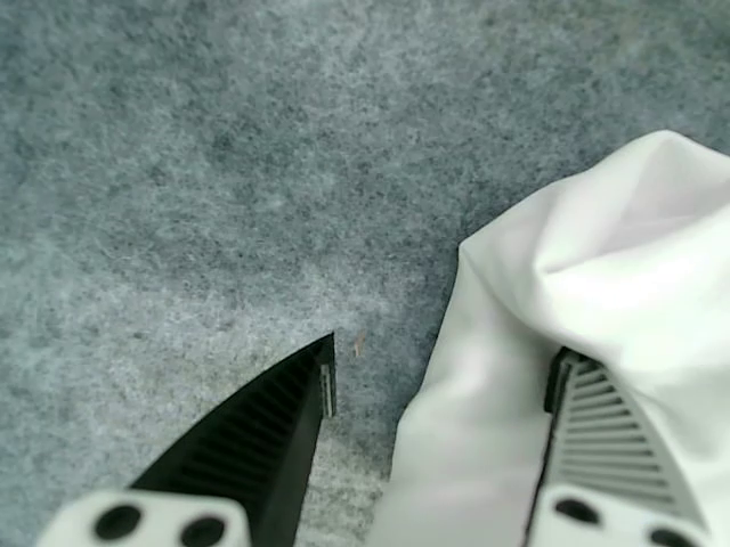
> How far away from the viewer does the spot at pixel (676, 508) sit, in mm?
71 millimeters.
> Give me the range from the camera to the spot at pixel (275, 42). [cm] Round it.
It's about 12 centimeters away.
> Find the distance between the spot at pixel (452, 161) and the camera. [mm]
About 127 millimeters.
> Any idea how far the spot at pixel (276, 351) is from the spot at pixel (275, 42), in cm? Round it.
They're about 8 centimeters apart.
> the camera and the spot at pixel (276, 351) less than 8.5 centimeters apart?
nope
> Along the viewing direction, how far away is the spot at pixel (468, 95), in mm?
122 millimeters from the camera.
